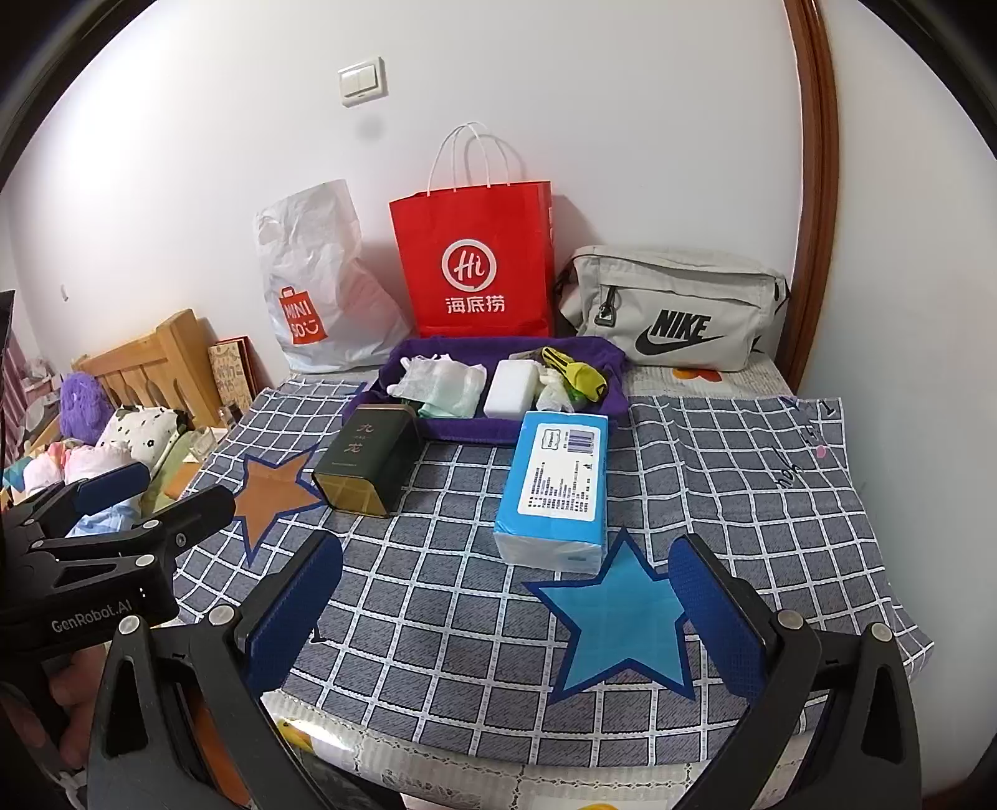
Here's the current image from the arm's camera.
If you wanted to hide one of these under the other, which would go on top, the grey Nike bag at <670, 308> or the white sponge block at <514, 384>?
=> The grey Nike bag
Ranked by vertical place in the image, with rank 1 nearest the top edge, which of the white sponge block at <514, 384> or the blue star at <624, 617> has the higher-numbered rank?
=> The blue star
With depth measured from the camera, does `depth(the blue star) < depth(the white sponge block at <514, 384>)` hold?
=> Yes
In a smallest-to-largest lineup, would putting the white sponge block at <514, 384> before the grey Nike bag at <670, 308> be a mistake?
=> No
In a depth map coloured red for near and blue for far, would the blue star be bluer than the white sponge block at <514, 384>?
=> No
